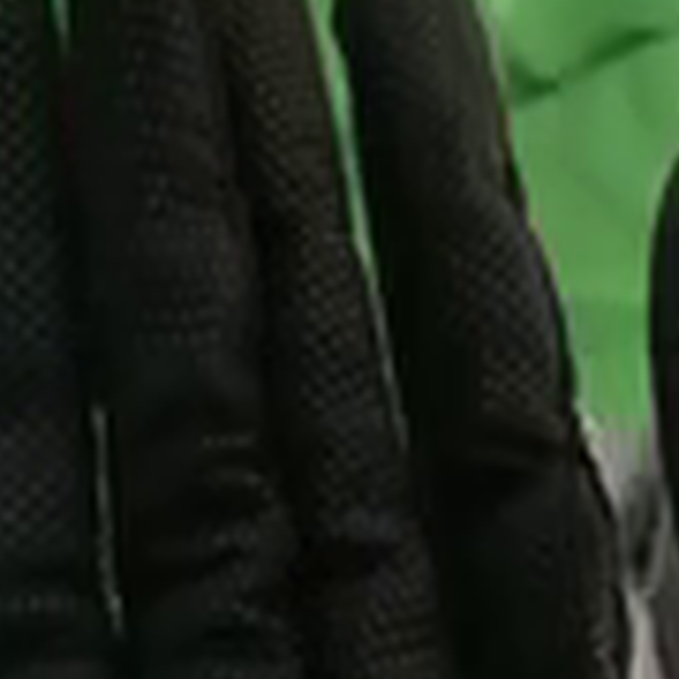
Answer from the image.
**Question:** Depth estimate for the spot at (516, 18), please.
[A] 2.7 meters [B] 1.4 meters
**Answer:** B

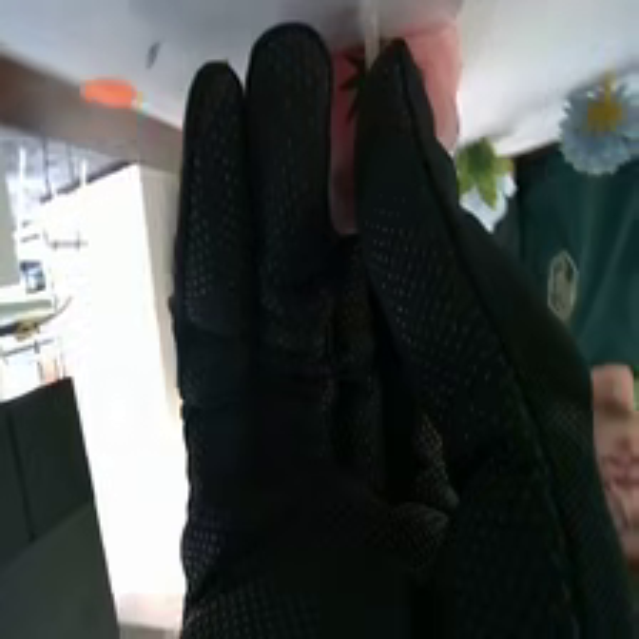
**Question:** Depth estimate for the blue flower at (600, 126), please.
[A] 0.2 meters [B] 0.5 meters [C] 0.3 meters
**Answer:** A

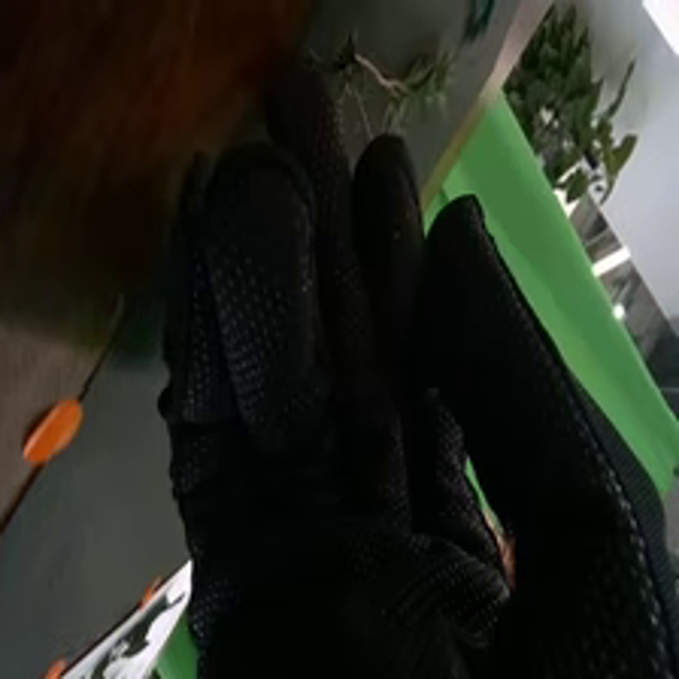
**Question:** Depth estimate for the spot at (156, 510), please. Report lengths in m. Round it.
**Answer:** 0.2 meters

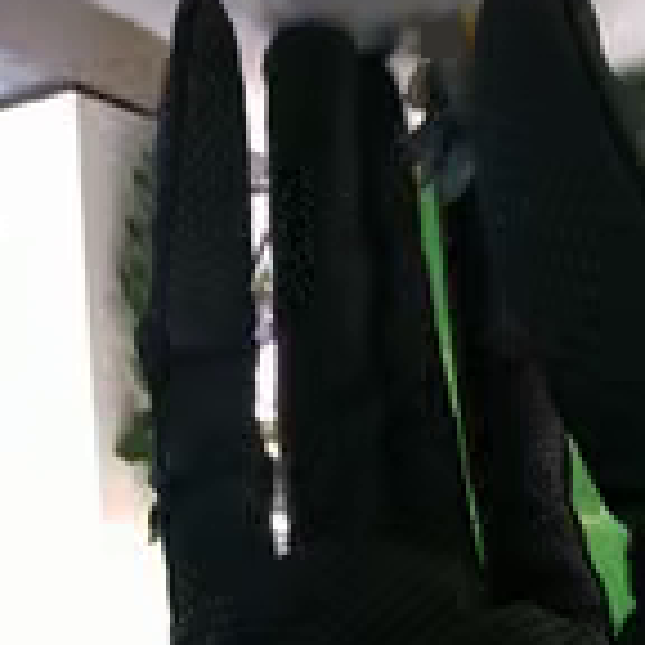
**Question:** Depth estimate for the spot at (96, 589), please.
[A] 1.4 meters [B] 2.6 meters
**Answer:** B

